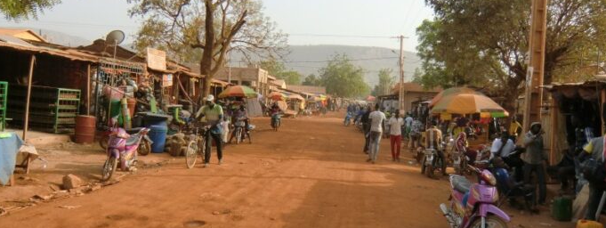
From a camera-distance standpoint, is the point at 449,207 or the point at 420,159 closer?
the point at 449,207

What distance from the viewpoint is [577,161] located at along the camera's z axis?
8116 mm

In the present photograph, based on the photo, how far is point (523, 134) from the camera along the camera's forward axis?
11038mm

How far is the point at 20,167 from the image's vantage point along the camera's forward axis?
9193 mm

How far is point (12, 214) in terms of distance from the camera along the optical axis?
668cm

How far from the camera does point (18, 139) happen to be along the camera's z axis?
840 cm

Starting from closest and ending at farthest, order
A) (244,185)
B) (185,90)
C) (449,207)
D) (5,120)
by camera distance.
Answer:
1. (449,207)
2. (244,185)
3. (5,120)
4. (185,90)

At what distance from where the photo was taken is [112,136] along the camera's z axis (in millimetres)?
9549

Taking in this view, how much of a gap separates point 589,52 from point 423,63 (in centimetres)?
1767

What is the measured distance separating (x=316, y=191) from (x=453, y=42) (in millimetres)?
15158

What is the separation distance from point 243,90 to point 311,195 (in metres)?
15.1

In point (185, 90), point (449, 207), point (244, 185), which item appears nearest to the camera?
point (449, 207)

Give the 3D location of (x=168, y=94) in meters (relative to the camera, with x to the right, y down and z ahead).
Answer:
(-5.63, -0.80, 21.40)

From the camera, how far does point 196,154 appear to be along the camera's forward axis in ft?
39.1

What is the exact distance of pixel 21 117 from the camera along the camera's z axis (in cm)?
1444

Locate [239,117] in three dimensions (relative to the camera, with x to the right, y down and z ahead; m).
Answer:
(-2.32, 0.12, 18.71)

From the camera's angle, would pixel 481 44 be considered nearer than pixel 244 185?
No

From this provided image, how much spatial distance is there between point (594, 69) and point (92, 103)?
61.0ft

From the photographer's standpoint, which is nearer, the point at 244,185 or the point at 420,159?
the point at 244,185

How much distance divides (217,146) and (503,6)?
1289 cm

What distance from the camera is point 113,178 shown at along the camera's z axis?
31.1 feet

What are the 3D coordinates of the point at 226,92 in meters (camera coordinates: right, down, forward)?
(-3.53, -1.01, 23.49)

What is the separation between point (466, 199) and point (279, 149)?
457 inches
